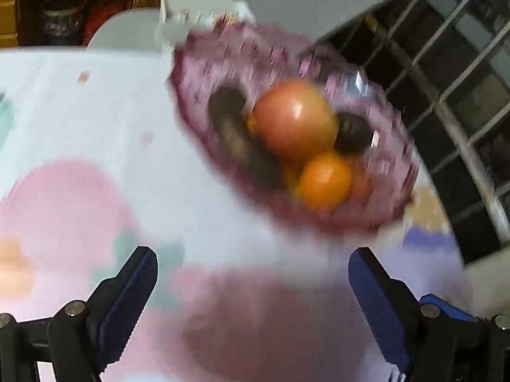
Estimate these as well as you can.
### With the gripper opened to 3 cm, will the large red-yellow apple fit between the fingers? Write 1 for yes and 0 for no.
0

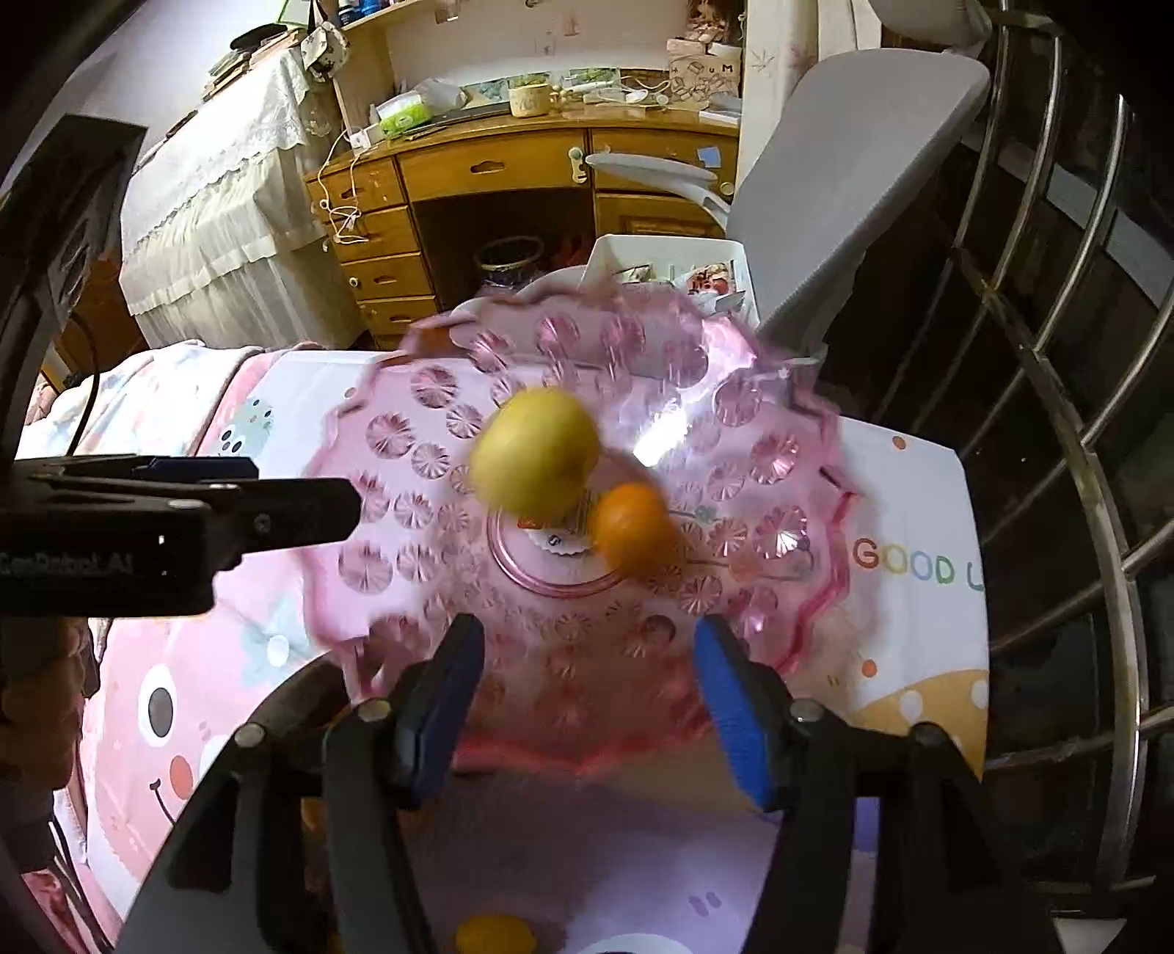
### With the gripper opened to 2 cm, will the yellow fruit at pixel 536,455 fit between the fingers? Write 1 for yes and 0 for no.
0

